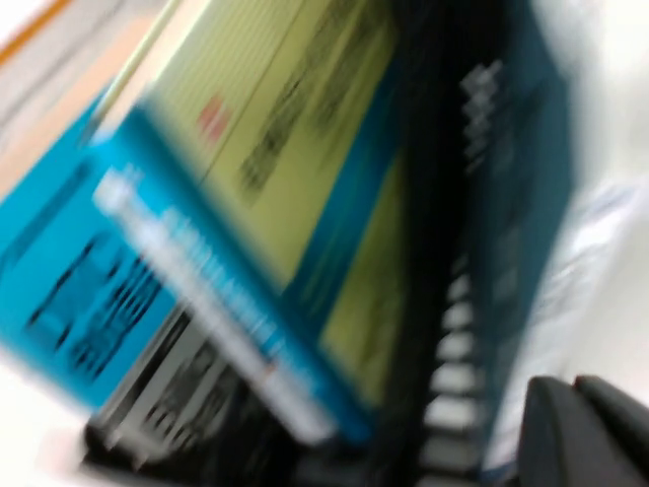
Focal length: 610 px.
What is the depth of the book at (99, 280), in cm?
33.4
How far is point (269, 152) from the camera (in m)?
0.275
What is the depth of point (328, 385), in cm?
34.5
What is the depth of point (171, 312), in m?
0.347
